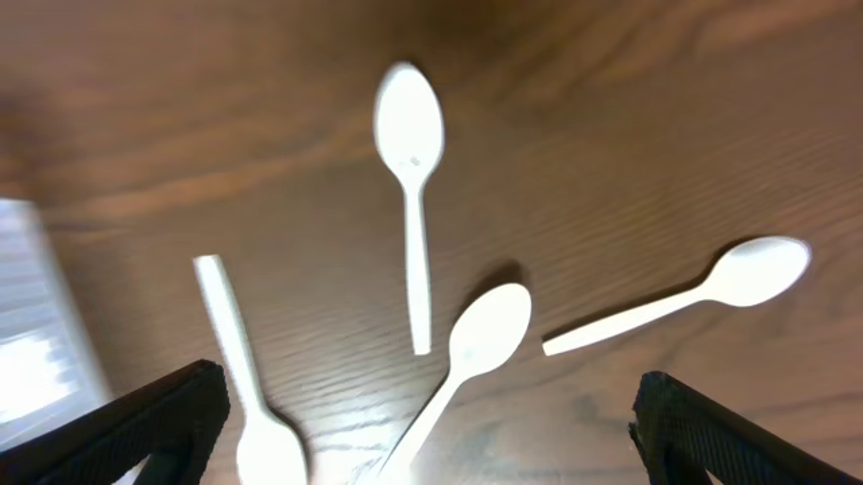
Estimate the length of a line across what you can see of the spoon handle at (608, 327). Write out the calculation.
True span ≈ 9.9 cm
Edge pixels: (543, 350), (699, 296)
Span in the image = √((699 − 543)² + (350 − 296)²) = 165 px
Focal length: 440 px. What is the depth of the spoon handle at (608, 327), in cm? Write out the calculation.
Depth = focal length × true span / span in the image = 440 × 9.9 / 165 = 26.4 cm
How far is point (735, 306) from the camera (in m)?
0.263
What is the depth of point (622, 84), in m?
0.257
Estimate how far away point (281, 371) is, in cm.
27.0
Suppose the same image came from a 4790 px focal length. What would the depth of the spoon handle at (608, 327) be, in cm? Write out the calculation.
Depth = focal length × true span / span in the image = 4790 × 9.9 / 165 = 287.4 cm
